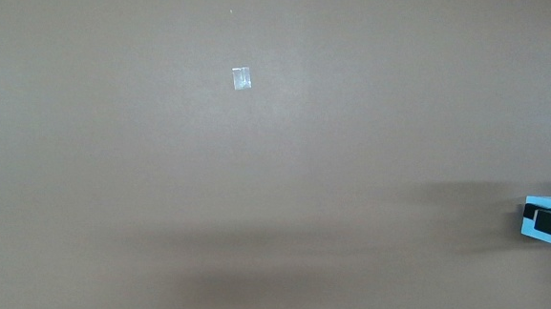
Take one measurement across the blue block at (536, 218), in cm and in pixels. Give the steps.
Physical span: about 6.1 cm
Opposite edges: (536, 196), (536, 237)
Apparent span = 237 - 196 = 41 px
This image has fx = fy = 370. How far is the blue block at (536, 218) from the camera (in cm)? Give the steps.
Distance = focal length * physical span / apparent span = 370 * 6.1 / 41 = 55.0 cm
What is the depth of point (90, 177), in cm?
56.8
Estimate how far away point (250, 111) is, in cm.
54.6
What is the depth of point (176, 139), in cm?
55.5
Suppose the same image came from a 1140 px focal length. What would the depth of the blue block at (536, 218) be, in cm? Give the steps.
Distance = focal length * physical span / apparent span = 1140 * 6.1 / 41 = 169.6 cm
